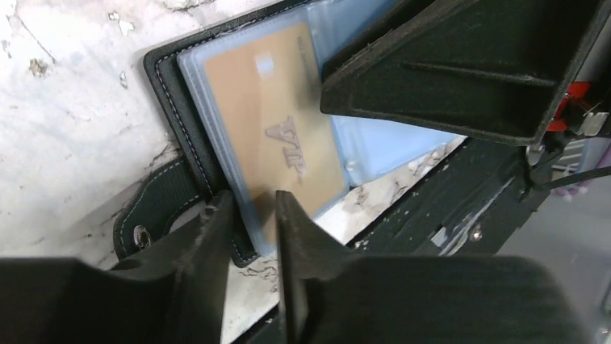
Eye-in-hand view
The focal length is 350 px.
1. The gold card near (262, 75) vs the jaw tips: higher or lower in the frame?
higher
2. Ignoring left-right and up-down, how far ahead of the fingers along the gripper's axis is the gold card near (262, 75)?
1.4 inches
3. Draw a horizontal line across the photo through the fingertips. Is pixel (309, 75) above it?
yes
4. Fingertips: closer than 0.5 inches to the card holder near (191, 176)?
no
